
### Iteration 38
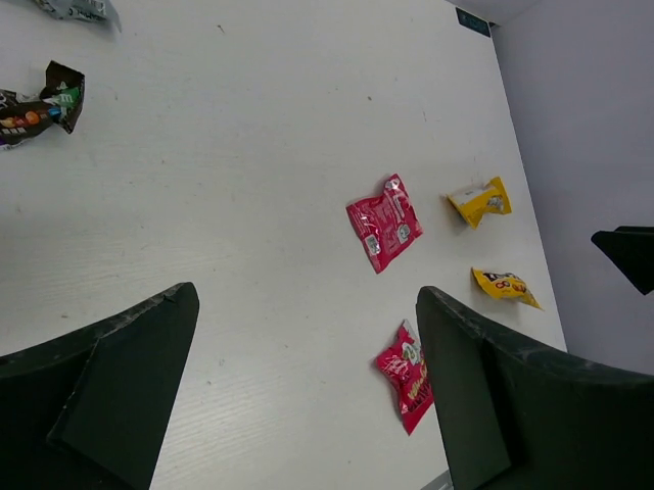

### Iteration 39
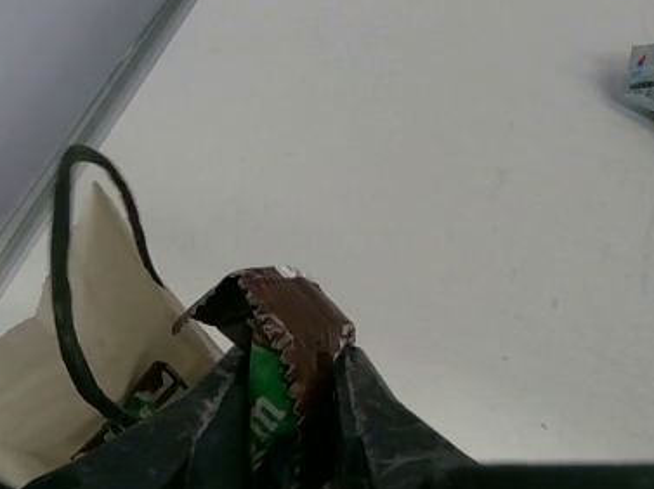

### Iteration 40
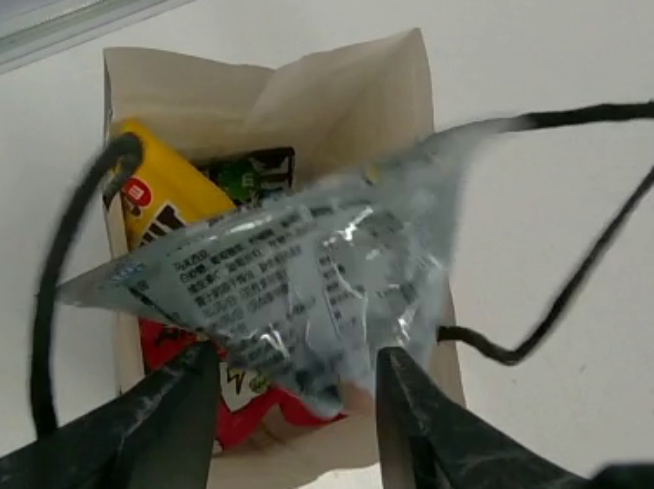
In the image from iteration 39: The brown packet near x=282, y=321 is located 19 mm from the end effector's fingertips.
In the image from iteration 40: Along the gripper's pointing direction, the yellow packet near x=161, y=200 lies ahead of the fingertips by 99 mm.
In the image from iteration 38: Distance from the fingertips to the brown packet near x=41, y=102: 243 mm.
